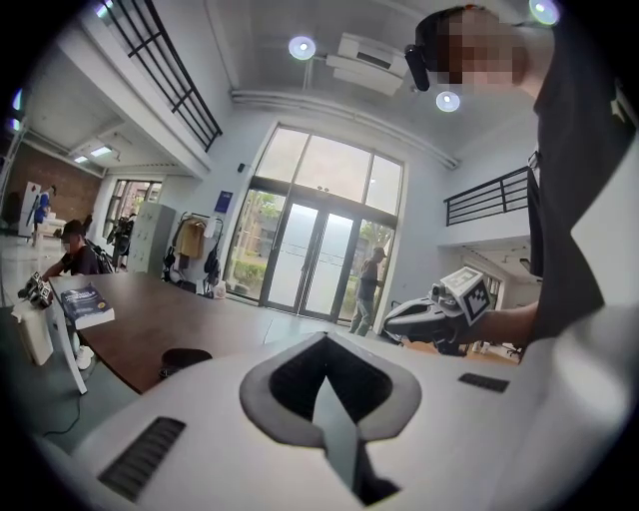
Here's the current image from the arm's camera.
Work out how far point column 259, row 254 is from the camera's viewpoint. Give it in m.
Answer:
2.948m
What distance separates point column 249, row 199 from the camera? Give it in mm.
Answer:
2962mm
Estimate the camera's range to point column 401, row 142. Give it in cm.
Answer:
289.4cm
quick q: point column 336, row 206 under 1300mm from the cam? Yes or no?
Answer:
No
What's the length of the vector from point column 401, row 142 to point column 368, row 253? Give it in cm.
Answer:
286.8cm
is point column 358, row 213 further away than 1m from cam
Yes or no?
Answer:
Yes
